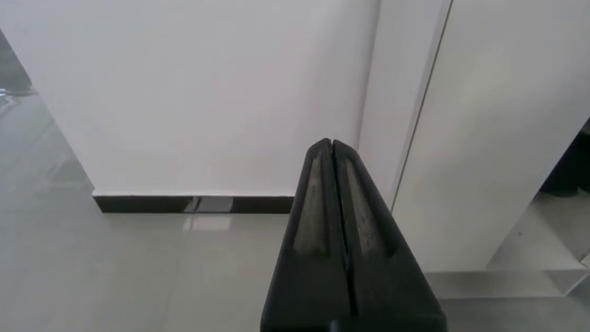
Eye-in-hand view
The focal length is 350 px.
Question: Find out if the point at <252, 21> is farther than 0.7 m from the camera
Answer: No.

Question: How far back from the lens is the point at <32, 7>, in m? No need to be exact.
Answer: 0.50 m.

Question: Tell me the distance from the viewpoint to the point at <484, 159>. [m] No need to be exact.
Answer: 0.45 m.

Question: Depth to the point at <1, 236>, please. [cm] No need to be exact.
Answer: 71 cm.

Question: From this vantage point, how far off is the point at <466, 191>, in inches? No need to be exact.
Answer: 19 in.

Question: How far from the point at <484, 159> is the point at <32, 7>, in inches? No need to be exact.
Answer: 26 in.

